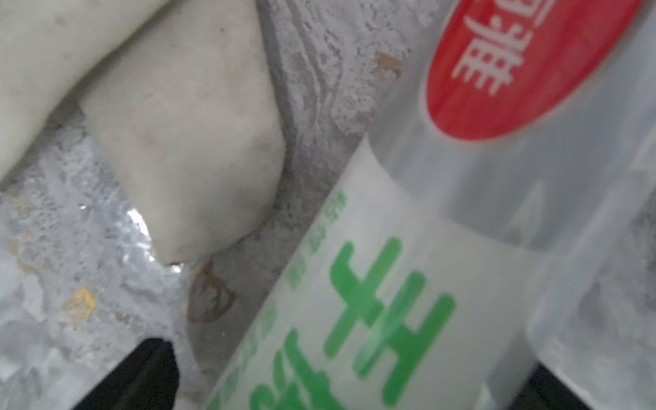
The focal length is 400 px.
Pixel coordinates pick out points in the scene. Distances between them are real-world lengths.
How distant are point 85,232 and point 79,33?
0.163ft

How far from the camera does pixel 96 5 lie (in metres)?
0.08

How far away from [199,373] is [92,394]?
0.136 ft

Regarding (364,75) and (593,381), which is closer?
(364,75)

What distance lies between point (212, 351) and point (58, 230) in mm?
50

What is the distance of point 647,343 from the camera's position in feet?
0.39

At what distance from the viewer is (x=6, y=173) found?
0.305 feet

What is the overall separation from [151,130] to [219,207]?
24 millimetres

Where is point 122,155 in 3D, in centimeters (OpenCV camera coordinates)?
(-4.9, -1.2, 9.5)

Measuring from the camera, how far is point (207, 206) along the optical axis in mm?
97

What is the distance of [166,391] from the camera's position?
0.10 meters

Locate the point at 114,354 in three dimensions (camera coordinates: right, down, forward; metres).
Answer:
(-0.058, 0.037, 0.115)

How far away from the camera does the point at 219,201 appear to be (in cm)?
9.7

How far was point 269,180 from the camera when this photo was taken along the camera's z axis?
98 millimetres

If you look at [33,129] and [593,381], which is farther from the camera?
[593,381]

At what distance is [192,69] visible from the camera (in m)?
0.09

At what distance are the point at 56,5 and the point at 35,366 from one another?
0.09 metres

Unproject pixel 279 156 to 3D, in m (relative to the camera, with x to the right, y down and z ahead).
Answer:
(-0.012, -0.012, 0.097)

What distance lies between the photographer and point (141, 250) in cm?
10.8
